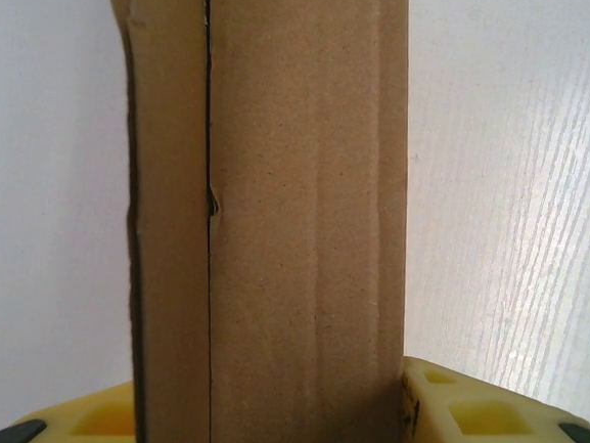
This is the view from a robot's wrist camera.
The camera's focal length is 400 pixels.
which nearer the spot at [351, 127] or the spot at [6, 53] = spot at [351, 127]
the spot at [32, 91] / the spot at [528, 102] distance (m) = 0.233
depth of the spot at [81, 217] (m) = 0.195
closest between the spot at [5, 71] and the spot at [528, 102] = spot at [528, 102]
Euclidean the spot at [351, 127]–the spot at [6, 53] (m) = 0.209
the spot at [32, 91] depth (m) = 0.198
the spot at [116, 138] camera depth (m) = 0.193
